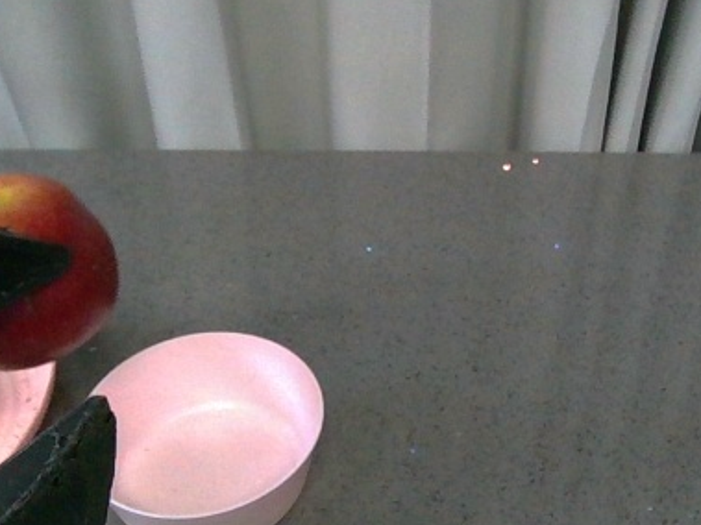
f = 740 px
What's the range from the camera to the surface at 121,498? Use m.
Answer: ~0.374 metres
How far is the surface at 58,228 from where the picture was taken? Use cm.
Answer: ~31.1 centimetres
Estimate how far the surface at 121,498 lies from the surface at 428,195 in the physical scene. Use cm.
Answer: ~38.6 centimetres
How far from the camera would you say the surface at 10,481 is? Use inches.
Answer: ~3.2 inches
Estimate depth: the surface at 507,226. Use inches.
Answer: ~24.0 inches
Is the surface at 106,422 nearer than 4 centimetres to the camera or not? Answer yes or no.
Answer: no
